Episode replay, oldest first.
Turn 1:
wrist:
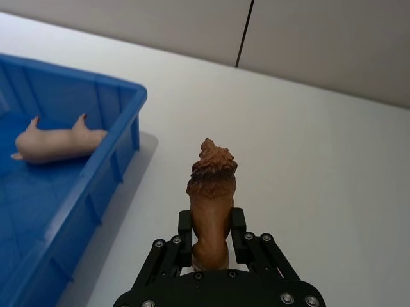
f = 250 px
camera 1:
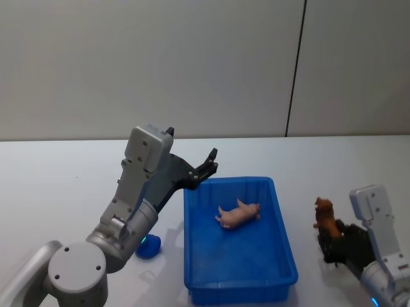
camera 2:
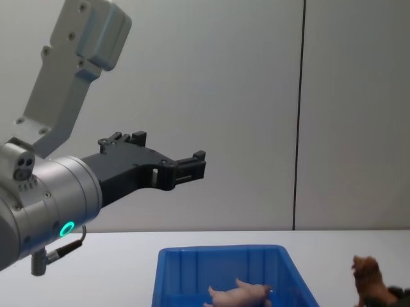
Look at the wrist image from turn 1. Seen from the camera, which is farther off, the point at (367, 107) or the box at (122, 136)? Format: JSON {"answer": "point at (367, 107)"}
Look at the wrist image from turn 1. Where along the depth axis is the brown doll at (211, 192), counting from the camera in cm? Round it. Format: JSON {"answer_cm": 16}
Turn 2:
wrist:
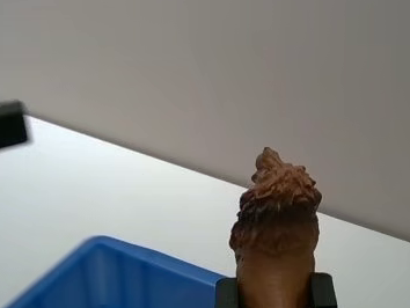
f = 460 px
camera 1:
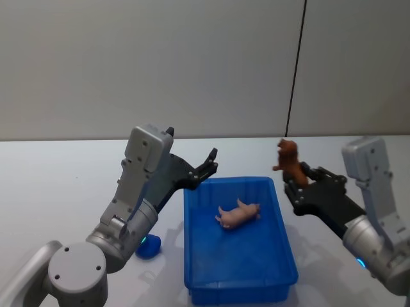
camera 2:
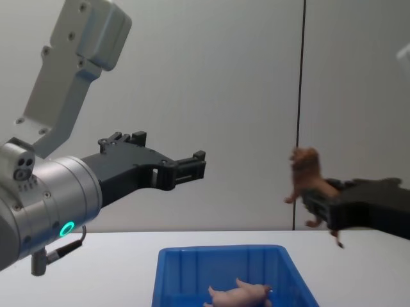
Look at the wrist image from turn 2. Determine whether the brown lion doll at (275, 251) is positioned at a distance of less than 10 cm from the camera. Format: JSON {"answer": false}
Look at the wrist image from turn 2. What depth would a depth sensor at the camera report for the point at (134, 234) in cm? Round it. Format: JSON {"answer_cm": 50}
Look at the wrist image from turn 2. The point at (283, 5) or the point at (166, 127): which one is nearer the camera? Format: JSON {"answer": "point at (283, 5)"}
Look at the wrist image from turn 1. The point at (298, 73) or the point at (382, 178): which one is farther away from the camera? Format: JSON {"answer": "point at (298, 73)"}
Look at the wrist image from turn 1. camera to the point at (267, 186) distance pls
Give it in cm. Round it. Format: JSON {"answer_cm": 28}
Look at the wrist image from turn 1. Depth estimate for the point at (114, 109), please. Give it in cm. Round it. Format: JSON {"answer_cm": 27}
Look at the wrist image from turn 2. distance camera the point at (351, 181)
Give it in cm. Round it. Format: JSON {"answer_cm": 52}
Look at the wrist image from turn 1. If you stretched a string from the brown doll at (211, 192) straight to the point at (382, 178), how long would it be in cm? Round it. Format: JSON {"answer_cm": 26}
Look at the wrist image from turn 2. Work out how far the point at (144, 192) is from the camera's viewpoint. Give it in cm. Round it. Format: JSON {"answer_cm": 57}
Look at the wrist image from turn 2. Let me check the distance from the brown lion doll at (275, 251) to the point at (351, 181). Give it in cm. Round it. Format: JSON {"answer_cm": 39}
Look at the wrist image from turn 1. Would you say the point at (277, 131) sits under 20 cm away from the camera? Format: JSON {"answer": false}
